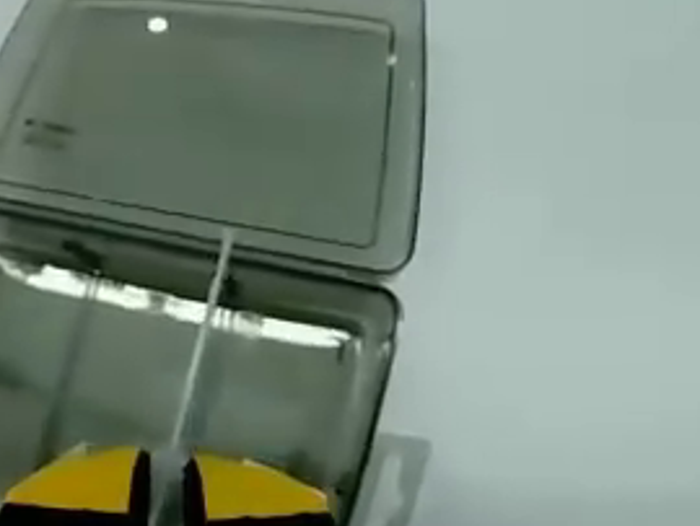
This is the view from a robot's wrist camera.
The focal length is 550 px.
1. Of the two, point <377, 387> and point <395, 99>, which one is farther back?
point <395, 99>
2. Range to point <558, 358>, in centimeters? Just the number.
19.6
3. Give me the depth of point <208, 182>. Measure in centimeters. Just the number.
17.2
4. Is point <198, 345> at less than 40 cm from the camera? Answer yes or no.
yes
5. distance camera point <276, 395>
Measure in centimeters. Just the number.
18.3
